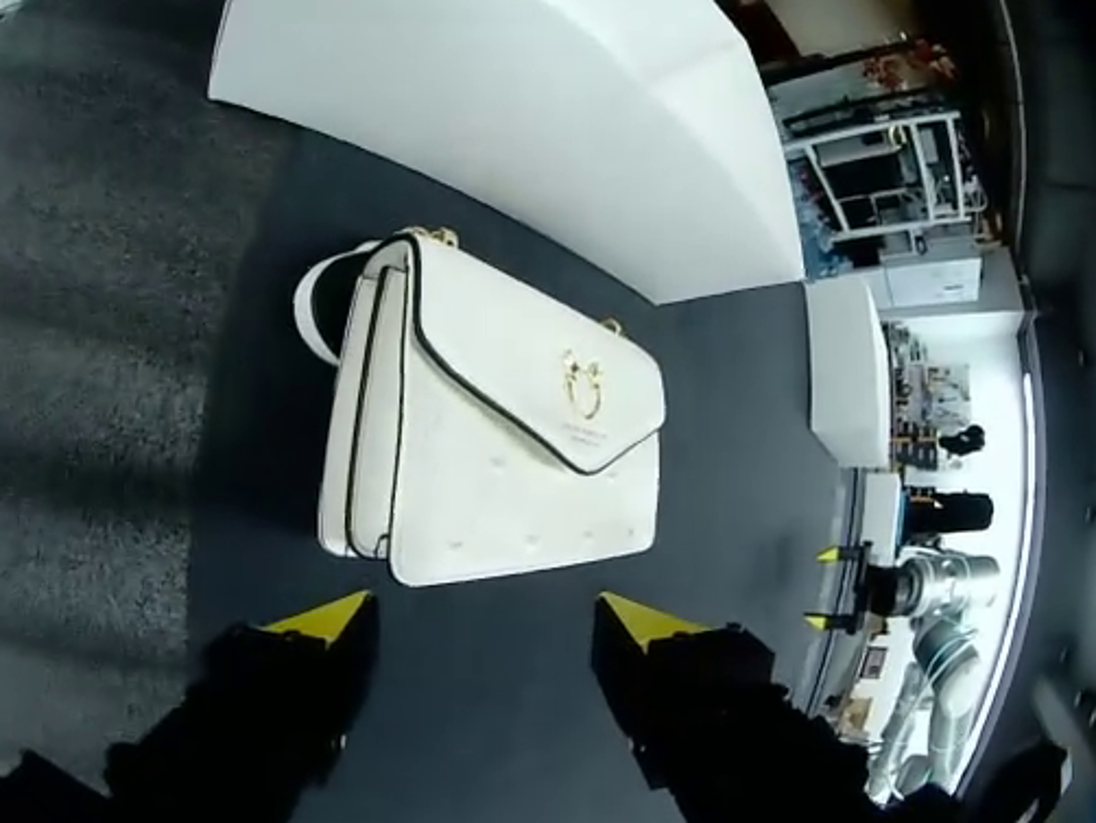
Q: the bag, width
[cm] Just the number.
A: 12.9
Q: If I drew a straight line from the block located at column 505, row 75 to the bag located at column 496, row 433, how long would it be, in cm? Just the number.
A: 16.2
